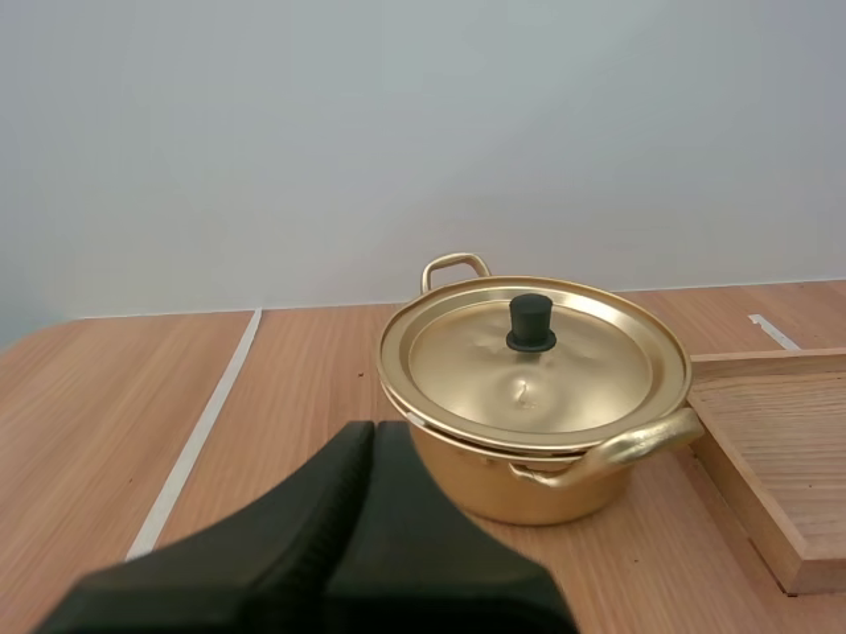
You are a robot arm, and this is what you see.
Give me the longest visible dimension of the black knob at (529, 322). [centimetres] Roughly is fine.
About 3cm
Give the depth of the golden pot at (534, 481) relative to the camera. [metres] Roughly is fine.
About 0.23m
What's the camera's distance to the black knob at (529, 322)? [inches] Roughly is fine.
About 11in
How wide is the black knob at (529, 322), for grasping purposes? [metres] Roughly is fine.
About 0.02m
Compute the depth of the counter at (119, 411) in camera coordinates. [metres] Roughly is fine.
About 0.37m
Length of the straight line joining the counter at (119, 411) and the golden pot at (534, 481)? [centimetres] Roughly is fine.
About 31cm
